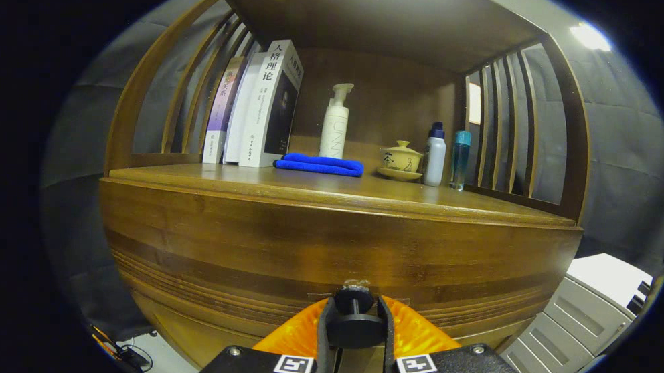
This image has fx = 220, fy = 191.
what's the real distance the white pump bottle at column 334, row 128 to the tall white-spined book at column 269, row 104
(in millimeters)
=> 125 mm
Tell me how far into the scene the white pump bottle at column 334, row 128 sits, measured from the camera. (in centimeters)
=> 37.8 cm
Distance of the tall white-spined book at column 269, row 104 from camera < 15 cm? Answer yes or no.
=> no
